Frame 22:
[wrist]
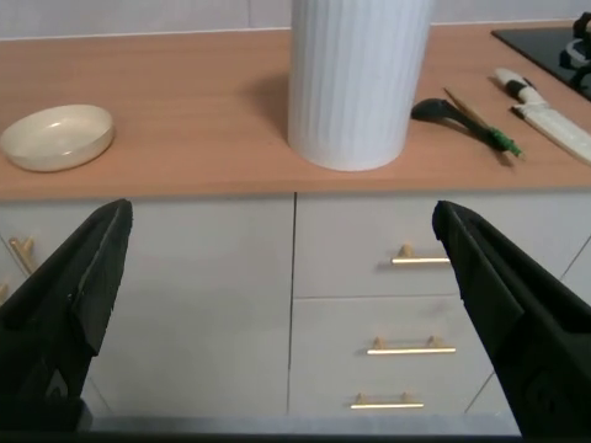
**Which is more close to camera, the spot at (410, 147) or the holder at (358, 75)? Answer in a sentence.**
The holder at (358, 75) is in front.

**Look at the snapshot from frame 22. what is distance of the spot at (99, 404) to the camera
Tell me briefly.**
30.0 in, roughly.

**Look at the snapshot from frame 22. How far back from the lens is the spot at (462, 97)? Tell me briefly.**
Looks like 22.4 in.

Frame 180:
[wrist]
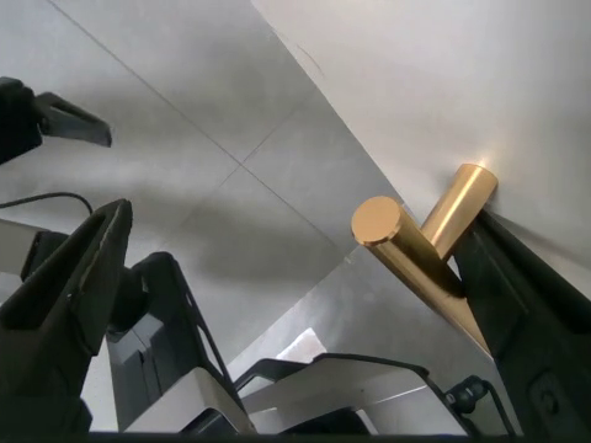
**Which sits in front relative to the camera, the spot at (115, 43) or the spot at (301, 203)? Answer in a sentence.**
The spot at (115, 43) is closer.

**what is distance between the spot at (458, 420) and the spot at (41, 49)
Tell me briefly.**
Straight line: 25.8 in.

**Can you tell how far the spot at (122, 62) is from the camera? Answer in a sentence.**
It's roughly 19.9 in from the lens.

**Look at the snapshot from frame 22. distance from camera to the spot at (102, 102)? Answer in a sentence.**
I'd say 21.1 in.

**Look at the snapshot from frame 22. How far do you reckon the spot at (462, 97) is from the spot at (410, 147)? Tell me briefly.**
Roughly 6.5 in in a straight line.

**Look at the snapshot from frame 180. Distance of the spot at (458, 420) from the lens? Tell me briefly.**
About 18.6 in from the camera.

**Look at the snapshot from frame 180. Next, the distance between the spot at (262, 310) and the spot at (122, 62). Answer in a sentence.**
It's about 23.4 in.

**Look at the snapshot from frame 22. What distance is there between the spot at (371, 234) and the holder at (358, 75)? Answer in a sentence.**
I get 7.7 in.

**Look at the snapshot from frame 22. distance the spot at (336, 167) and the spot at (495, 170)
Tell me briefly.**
Close to 6.7 in.

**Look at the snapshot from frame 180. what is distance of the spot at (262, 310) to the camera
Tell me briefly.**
Estimated at 35.7 in.

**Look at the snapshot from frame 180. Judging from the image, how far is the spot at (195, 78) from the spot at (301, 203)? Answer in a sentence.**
I'd say 12.4 in.

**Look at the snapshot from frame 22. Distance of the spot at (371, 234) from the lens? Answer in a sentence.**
I'd say 19.3 in.

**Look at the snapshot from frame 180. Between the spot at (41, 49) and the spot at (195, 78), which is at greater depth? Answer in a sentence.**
The spot at (195, 78) is the farther one.

